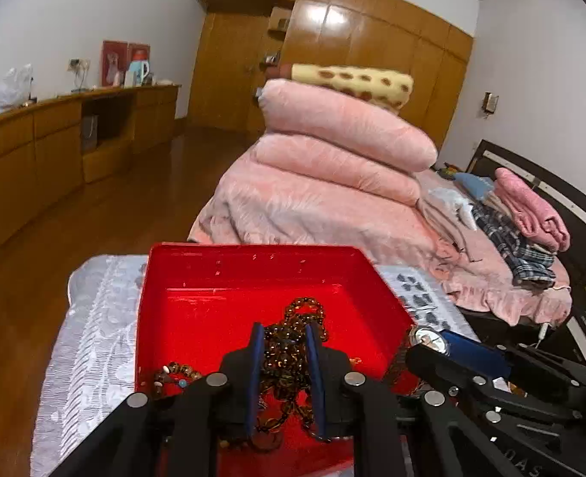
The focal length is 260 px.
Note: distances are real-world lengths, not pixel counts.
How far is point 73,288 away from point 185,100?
370.6cm

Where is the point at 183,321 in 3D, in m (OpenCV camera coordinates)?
(-0.116, 0.086, 0.252)

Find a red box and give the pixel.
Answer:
[249, 269]

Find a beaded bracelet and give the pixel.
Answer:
[175, 374]

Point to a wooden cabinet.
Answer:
(48, 148)

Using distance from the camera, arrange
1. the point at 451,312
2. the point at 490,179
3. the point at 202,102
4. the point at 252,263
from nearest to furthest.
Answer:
the point at 252,263 < the point at 451,312 < the point at 490,179 < the point at 202,102

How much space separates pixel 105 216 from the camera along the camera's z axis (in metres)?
1.15

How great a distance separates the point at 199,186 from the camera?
5.498ft

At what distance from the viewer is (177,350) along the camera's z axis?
22.1 cm

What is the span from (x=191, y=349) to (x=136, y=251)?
98.2cm

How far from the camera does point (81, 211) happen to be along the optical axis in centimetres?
111.8

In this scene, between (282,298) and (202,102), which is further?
(202,102)

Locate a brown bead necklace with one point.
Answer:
(299,311)

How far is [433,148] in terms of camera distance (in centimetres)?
82.8

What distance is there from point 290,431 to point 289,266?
0.613 feet

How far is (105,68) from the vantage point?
56.74 inches

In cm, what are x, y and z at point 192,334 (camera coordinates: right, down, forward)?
(-10.2, 9.6, 24.1)

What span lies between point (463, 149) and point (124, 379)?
133.63 inches

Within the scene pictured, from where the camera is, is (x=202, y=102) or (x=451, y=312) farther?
(x=202, y=102)

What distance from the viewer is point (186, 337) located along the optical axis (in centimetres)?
23.7

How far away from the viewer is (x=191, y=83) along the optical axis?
10.307 ft
